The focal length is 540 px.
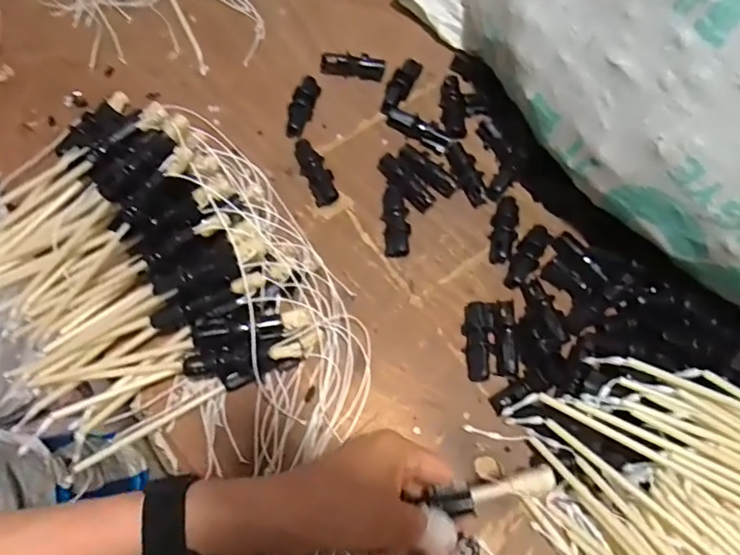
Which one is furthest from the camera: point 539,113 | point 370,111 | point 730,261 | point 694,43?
point 370,111

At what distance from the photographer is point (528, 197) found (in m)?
0.532

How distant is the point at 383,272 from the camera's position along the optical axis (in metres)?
0.491

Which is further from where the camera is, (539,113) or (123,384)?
(539,113)

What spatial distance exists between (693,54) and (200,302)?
0.380 meters

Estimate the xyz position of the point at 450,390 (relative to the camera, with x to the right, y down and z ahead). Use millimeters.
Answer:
(67, 94, 450)

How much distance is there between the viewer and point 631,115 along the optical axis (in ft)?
1.284

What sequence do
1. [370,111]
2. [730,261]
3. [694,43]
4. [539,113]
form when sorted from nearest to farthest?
[694,43], [730,261], [539,113], [370,111]

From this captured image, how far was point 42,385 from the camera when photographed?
40.4cm

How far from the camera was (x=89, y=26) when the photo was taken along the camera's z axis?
0.572 meters

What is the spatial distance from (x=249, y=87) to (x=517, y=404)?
40.3 centimetres

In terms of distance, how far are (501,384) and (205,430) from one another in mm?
243

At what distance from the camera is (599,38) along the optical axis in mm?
398

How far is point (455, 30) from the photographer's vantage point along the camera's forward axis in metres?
0.579

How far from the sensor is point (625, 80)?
0.389 m

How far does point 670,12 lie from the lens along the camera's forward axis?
1.169ft

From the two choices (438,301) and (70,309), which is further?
(438,301)

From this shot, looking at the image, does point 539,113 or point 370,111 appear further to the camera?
point 370,111

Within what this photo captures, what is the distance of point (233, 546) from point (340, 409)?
0.161 metres

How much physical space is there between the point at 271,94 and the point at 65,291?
275mm

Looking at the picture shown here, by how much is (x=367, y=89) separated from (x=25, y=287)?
366mm

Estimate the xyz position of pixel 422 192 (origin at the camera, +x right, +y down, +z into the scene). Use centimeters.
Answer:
(4.9, -8.0, 50.9)

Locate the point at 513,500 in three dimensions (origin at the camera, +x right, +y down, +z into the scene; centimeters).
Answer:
(11.1, 17.3, 41.8)
